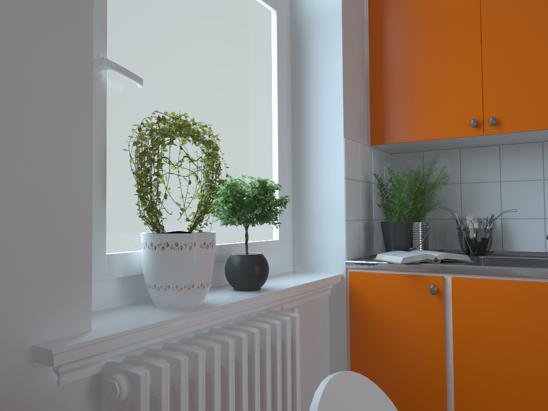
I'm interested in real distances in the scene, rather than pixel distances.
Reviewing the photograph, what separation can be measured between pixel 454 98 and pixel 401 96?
0.24 m

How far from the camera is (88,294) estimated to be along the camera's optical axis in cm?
106

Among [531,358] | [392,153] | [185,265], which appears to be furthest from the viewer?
[392,153]

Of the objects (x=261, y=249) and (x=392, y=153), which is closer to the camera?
(x=261, y=249)

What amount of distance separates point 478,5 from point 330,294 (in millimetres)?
1456

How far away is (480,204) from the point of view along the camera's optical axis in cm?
243

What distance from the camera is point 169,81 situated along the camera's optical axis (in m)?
1.55

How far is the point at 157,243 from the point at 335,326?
1129 millimetres

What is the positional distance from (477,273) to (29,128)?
5.29 feet

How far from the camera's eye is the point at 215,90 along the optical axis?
175cm

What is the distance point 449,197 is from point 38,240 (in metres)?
2.13

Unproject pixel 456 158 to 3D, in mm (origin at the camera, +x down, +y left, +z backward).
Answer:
(-221, -1034, -2496)

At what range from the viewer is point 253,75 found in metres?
1.98

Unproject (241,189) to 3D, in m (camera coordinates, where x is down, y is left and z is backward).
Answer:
(-0.04, 0.06, -1.62)

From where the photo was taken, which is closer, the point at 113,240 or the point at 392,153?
the point at 113,240

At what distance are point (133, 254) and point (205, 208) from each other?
26 cm

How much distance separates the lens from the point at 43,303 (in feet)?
3.17

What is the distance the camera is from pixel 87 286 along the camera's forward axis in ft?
3.47

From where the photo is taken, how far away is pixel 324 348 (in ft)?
6.83

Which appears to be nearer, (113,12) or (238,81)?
(113,12)

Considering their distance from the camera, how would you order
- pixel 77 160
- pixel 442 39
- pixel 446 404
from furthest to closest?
pixel 442 39, pixel 446 404, pixel 77 160

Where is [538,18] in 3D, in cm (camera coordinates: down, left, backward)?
(-76, -117, -200)

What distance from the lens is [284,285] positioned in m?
1.75
